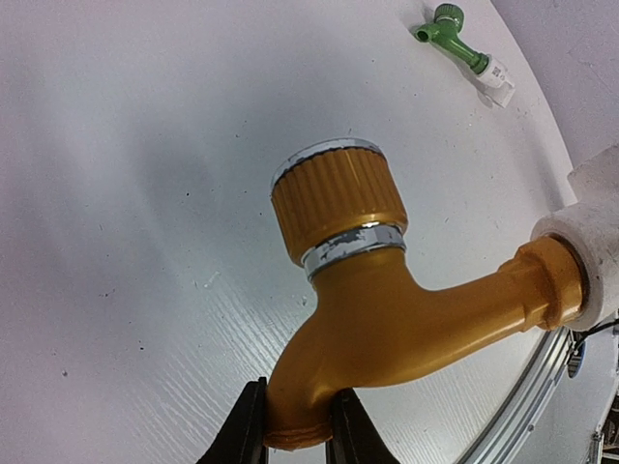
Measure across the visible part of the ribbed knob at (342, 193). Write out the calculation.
Actual size ~ 3.4 cm
Edges: (277, 215), (392, 177)
Apparent size = sqrt((392 - 277)**2 + (215 - 177)**2) = 121 px
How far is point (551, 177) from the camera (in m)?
0.430
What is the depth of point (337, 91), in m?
0.266
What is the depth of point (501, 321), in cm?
7.1
